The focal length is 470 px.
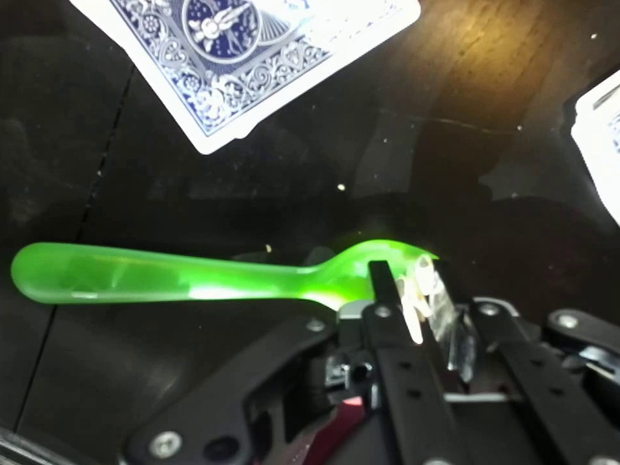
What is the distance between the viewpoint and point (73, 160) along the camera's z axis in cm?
16.2

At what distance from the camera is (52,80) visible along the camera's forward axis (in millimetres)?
154

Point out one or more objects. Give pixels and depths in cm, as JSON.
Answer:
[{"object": "green spoon", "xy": [223, 279], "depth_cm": 17.1}, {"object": "handle", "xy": [123, 274], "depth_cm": 16.7}]

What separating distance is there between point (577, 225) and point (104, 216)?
18.4 centimetres

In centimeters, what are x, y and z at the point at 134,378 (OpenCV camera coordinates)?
(-6.9, 5.8, 18.9)

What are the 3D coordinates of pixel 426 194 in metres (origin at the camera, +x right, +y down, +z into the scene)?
(0.045, -0.014, 0.180)

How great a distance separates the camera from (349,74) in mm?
164

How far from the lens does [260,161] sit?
0.169 metres

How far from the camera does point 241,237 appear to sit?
177 millimetres

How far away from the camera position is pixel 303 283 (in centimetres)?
17.6

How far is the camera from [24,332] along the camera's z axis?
17.8cm

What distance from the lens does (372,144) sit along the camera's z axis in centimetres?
17.2

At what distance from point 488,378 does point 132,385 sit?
14.2cm

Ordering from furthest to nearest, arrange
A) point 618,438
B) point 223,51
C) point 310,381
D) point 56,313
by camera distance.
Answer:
point 56,313 → point 223,51 → point 310,381 → point 618,438

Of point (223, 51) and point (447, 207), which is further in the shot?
point (447, 207)

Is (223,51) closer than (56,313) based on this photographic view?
Yes

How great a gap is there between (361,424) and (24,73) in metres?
0.146

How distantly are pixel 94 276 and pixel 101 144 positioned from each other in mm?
45
